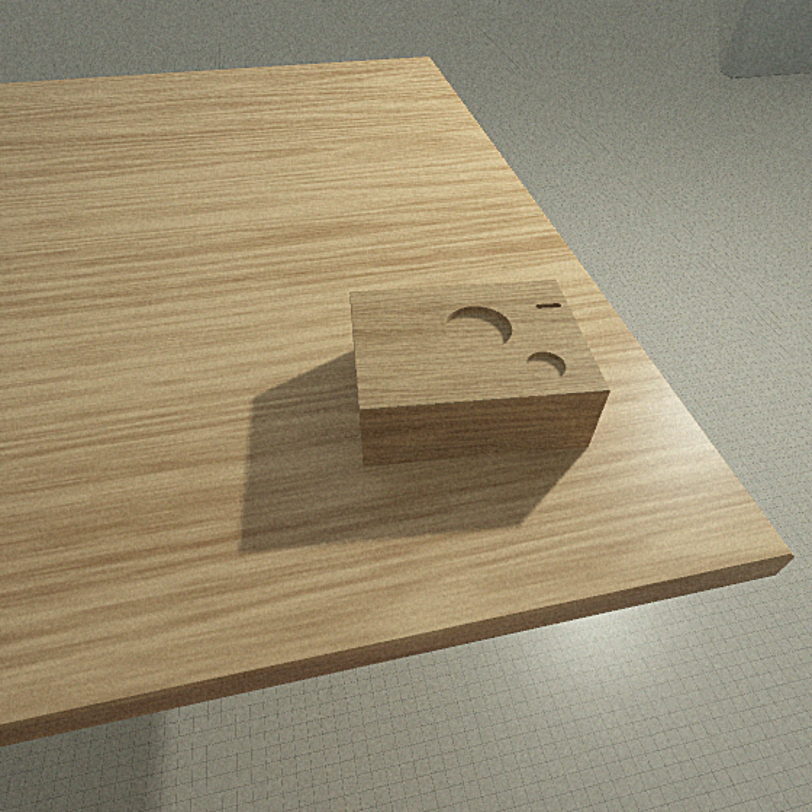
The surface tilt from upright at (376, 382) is 90°.
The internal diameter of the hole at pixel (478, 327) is 2.0 inches.
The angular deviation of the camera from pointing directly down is 42°.
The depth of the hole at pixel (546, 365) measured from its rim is 0.2 inches.
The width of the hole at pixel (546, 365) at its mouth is 1.1 inches.
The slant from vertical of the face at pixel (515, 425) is 0°.
